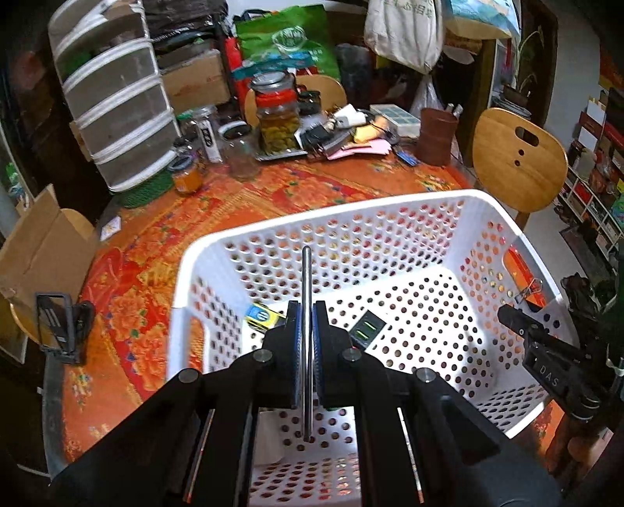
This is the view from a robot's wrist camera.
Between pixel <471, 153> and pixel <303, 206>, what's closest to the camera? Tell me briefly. Of pixel <303, 206> and pixel <471, 153>, the one nearer the lens is pixel <303, 206>.
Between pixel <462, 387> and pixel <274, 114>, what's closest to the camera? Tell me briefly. Of pixel <274, 114> and pixel <462, 387>, the one nearer the lens is pixel <462, 387>.
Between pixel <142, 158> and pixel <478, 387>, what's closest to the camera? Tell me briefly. Of pixel <478, 387> and pixel <142, 158>, the one nearer the lens is pixel <478, 387>.
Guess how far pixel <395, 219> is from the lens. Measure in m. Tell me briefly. Along the camera's viewing axis, pixel <395, 219> is 0.221m out.
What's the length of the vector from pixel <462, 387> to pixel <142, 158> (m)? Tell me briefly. The direct distance between pixel <462, 387> and pixel <142, 158> works out to 0.691m.
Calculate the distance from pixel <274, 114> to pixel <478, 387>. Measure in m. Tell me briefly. Going straight from pixel <274, 114> to pixel <478, 387> covers 0.572m.
